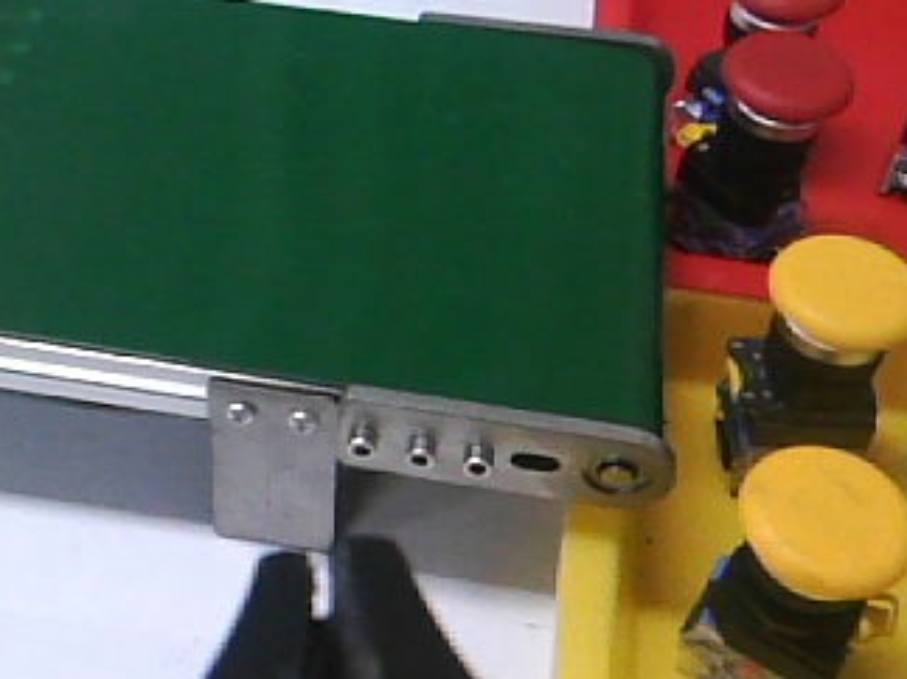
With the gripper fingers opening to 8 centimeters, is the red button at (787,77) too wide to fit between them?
No.
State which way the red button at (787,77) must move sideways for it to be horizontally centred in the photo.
left
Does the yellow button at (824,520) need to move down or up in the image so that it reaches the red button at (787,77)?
up
